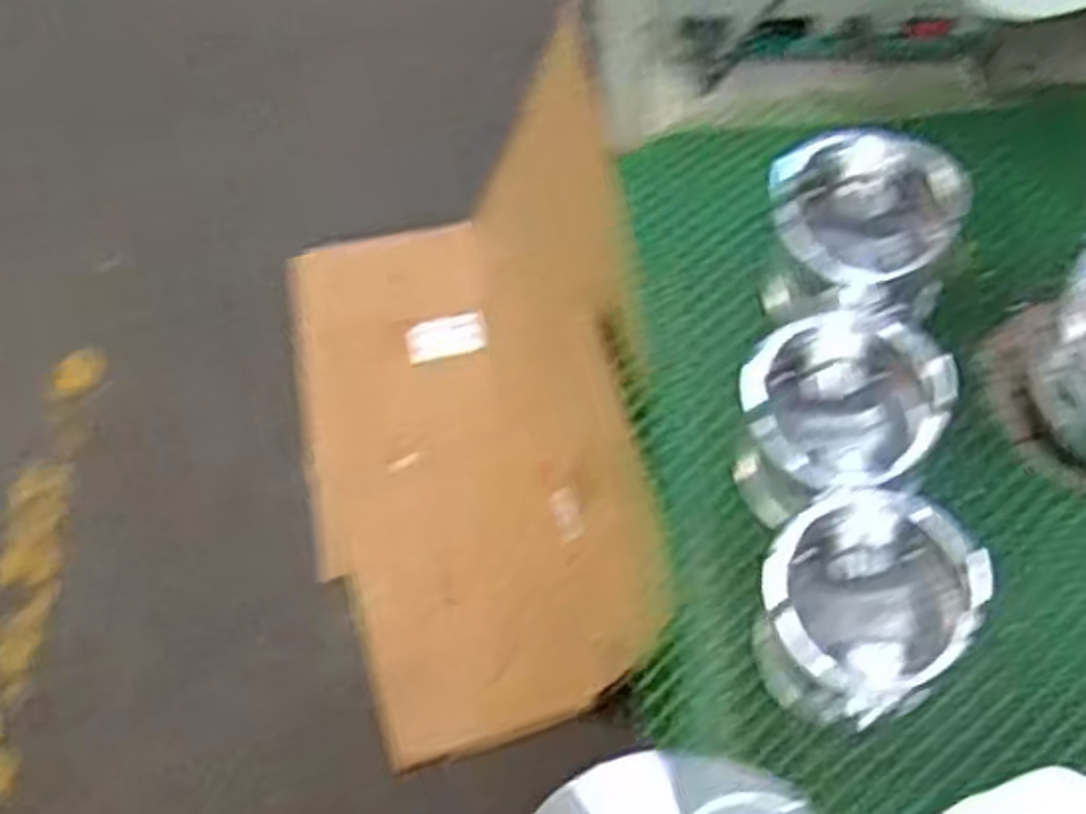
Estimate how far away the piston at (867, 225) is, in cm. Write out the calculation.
Edge pixels: (767, 190), (974, 190)
True span ≈ 11.0 cm
Span in pixels = 974 - 767 = 207 px
Focal length ≈ 1210 px
Distance = focal length · true span / span in pixels = 1210 · 11.0 / 207 = 64.3 cm
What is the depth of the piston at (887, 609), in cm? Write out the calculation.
Edge pixels: (760, 593), (994, 593)
True span ≈ 10.9 cm
Span in pixels = 994 - 760 = 234 px
Distance = focal length · true span / span in pixels = 1210 · 10.9 / 234 = 56.4 cm
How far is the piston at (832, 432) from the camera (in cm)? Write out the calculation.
Edge pixels: (738, 398), (958, 398)
True span ≈ 10.8 cm
Span in pixels = 958 - 738 = 220 px
Distance = focal length · true span / span in pixels = 1210 · 10.8 / 220 = 59.4 cm
